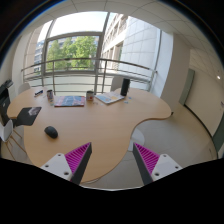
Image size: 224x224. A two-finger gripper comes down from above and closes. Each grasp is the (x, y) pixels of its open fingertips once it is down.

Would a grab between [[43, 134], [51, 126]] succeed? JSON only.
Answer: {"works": true}

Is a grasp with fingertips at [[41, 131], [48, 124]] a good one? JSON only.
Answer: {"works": false, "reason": "misses"}

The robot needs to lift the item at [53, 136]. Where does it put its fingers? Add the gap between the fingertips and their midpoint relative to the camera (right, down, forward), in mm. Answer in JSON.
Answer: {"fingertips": [[45, 134], [57, 130]], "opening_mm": 89, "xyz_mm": [-355, 123, 410]}

